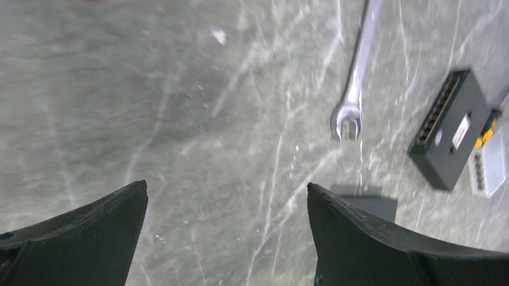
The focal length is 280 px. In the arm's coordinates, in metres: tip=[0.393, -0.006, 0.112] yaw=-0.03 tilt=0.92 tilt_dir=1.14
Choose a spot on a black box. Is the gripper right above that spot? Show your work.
Black box: pixel (455, 120)
Going straight down, the gripper lands at: (177, 167)
Gap right in the picture ~ 0.395 m
Gap up in the picture ~ 0.054 m
Picture right, in the arm's axes = (cos(yaw), sin(yaw)) = (cos(-0.03), sin(-0.03)) = (1.000, -0.030)
Picture up, in the arm's axes = (-sin(yaw), cos(yaw)) = (0.030, 1.000)
Move = gap right * picture right + gap up * picture up = 0.395 * (1.000, -0.030) + 0.054 * (0.030, 1.000) = (0.397, 0.042) m
Target = tip + move = (0.393, -0.006) + (0.397, 0.042) = (0.790, 0.036) m
Distance to move = sqrt(0.397**2 + 0.042**2) = 0.399 m
Lined up (within 0.02 m)? 0.399 >= 0.02, so no
